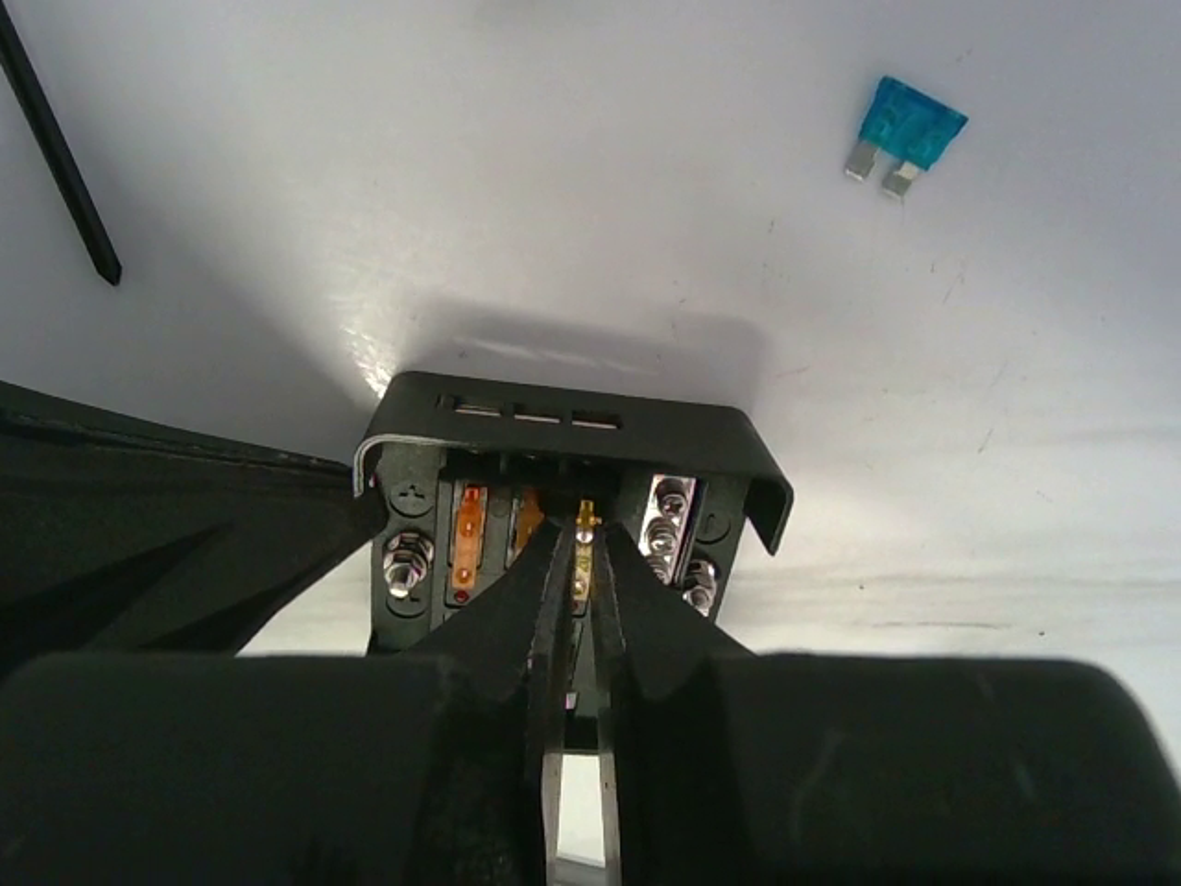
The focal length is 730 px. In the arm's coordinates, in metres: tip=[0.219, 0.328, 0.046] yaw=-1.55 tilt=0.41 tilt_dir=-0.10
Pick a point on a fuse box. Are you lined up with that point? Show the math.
Fuse box: at (554, 434)
Going straight down, the gripper lands at: (568, 530)
Error right in the picture ≈ -0.002 m
Error up in the picture ≈ 0.020 m
Picture right, in the arm's axes = (cos(yaw), sin(yaw)) = (cos(-1.55), sin(-1.55)) = (0.021, -1.000)
Picture up, in the arm's axes = (-sin(yaw), cos(yaw)) = (1.000, 0.021)
Move = error right · picture right + error up · picture up = -0.002 · (0.021, -1.000) + 0.020 · (1.000, 0.021) = (0.020, 0.002) m
Target = tip + move = (0.219, 0.328) + (0.020, 0.002) = (0.239, 0.330) m
Distance to move = √(0.020² + 0.002²) = 0.02010 m
Lined up (within 0.02 m)? 0.02010 ≥ 0.02, so no
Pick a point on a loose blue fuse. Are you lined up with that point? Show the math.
Loose blue fuse: at (908, 133)
Going straight down, the gripper lands at: (568, 530)
Error right in the picture ≈ 0.070 m
Error up in the picture ≈ 0.075 m
Picture right, in the arm's axes = (cos(yaw), sin(yaw)) = (cos(-1.55), sin(-1.55)) = (0.021, -1.000)
Picture up, in the arm's axes = (-sin(yaw), cos(yaw)) = (1.000, 0.021)
Move = error right · picture right + error up · picture up = 0.070 · (0.021, -1.000) + 0.075 · (1.000, 0.021) = (0.076, -0.068) m
Target = tip + move = (0.219, 0.328) + (0.076, -0.068) = (0.295, 0.260) m
Distance to move = √(0.076² + (-0.068)²) = 0.102 m
Lined up (within 0.02 m)? 0.102 ≥ 0.02, so no
